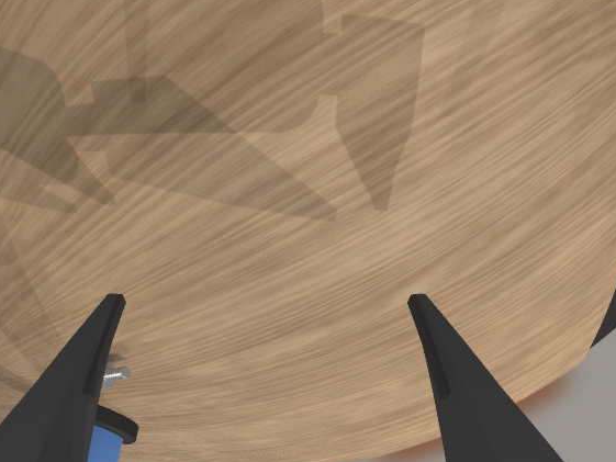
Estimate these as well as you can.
**Question:** Please report the distance between the fingertips and the bolt.
Options: 14.5 cm | 28.6 cm
**Answer:** 14.5 cm

**Question:** Should the TCP slide left or right to align with the spot at column 339, row 404?
Options: right | left
**Answer:** right

**Question:** Within 2.4 cm, is the end effector aimed at the spot at column 159, row 154?
Options: No | Yes
**Answer:** No

**Question:** Is the spot at column 339, row 404 beyond where the jaws end up after a 4.1 cm advance along their pointing direction?
Options: No | Yes
**Answer:** No

